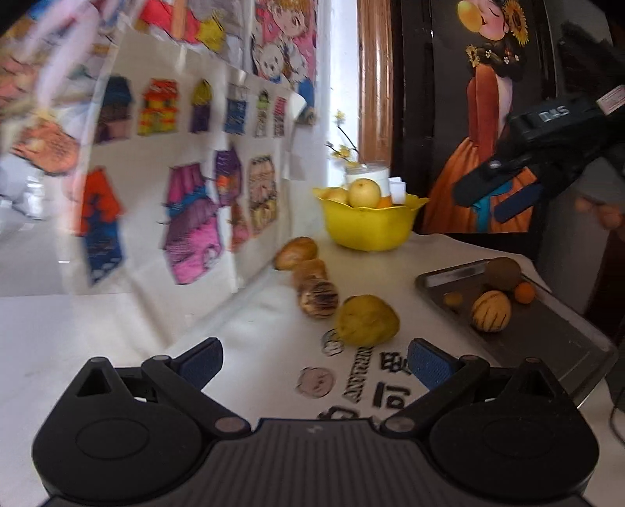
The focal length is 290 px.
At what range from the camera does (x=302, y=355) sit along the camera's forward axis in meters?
0.287

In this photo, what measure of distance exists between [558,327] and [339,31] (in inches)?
27.50

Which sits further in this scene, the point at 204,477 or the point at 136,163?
the point at 136,163

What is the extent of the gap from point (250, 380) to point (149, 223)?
0.165m

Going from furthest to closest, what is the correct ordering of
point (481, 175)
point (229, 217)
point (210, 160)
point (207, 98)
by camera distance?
1. point (229, 217)
2. point (210, 160)
3. point (207, 98)
4. point (481, 175)

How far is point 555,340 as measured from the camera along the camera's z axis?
0.271 meters

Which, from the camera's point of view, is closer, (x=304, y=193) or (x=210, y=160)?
(x=210, y=160)

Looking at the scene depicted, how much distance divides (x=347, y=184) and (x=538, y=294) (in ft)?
1.242

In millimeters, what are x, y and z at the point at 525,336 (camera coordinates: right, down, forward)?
(268, 84, 290)

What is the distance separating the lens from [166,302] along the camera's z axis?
229 mm

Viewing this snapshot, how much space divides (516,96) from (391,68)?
667mm

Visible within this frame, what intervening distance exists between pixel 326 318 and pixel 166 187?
0.750 feet

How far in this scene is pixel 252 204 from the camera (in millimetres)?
350

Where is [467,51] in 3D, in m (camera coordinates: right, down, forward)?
(0.500, -0.718, 0.643)

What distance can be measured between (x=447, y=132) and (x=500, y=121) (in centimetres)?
26.7

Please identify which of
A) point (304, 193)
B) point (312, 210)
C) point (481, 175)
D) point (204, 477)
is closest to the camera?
point (204, 477)

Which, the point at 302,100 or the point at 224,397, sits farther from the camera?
the point at 302,100

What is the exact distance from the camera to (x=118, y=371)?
80 mm

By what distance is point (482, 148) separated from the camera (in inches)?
31.68

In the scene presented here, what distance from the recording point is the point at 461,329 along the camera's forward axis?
12.35 inches

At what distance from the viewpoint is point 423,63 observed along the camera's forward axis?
0.653 meters

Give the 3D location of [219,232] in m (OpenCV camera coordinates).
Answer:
(-0.099, -0.040, 0.291)

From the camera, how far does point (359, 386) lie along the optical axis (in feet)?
0.813
